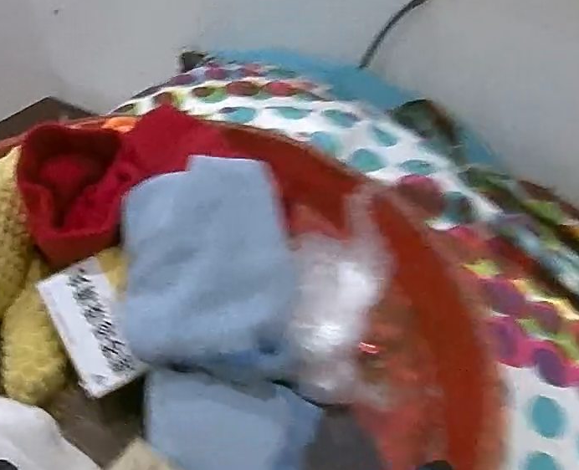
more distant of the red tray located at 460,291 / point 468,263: point 468,263
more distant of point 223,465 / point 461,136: point 461,136
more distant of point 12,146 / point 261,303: point 12,146
